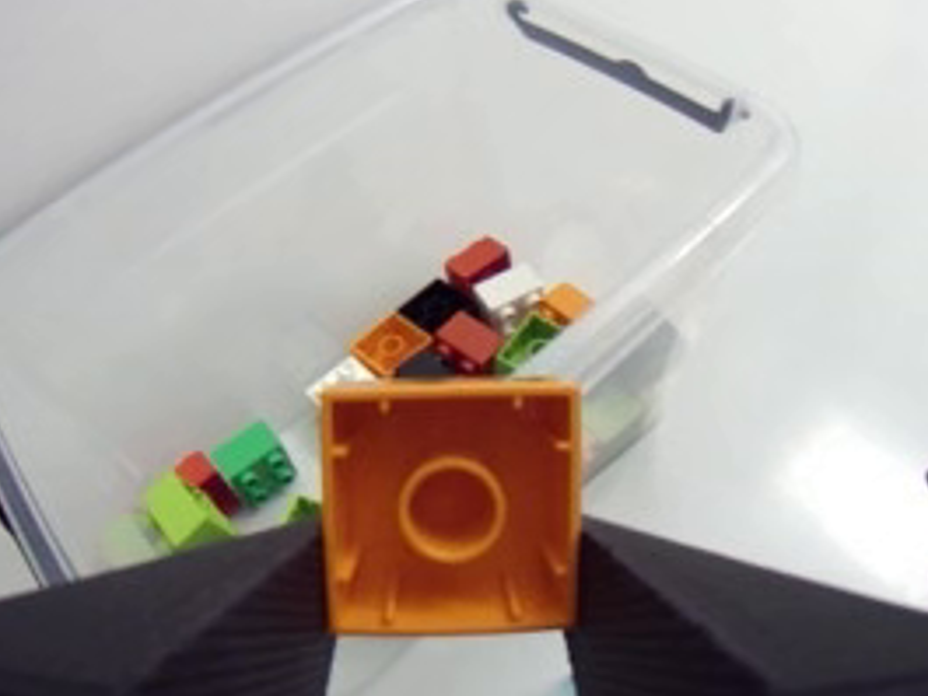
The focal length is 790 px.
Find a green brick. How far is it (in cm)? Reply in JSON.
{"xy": [183, 522], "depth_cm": 31.0}
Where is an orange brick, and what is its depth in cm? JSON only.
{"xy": [449, 452], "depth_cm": 10.3}
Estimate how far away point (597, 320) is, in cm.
21.6
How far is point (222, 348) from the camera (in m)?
0.35
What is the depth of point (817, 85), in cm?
55.1
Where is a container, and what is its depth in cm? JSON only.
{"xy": [478, 117], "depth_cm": 38.6}
